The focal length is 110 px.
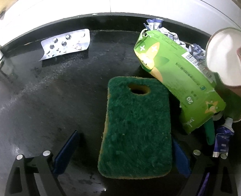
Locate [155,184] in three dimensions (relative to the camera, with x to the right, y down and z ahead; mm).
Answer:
(40, 98, 90)

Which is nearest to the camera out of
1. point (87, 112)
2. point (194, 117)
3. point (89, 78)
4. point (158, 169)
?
point (158, 169)

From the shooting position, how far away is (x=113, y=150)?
0.082 meters

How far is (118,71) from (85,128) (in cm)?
9.1

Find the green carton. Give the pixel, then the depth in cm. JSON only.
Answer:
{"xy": [178, 70], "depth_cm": 9.6}

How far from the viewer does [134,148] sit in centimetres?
8.1

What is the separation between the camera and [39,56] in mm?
185

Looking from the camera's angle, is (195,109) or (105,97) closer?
(195,109)

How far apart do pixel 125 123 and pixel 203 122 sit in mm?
80

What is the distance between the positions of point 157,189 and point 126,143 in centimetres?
7.8

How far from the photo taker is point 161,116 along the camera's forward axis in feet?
0.300

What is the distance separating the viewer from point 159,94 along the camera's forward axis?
0.337 feet

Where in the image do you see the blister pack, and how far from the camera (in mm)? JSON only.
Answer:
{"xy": [67, 44], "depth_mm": 185}

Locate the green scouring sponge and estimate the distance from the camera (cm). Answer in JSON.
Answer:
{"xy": [136, 127], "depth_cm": 8.9}

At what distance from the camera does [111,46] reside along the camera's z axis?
0.593 feet

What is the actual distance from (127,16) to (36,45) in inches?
10.21

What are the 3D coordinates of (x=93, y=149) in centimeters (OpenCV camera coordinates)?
(-3.1, 5.8, 11.0)

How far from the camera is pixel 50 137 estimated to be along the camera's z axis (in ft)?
0.374

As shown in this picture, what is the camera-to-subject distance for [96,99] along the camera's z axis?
13.7cm

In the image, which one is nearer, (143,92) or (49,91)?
(143,92)

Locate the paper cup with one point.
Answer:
(229, 60)
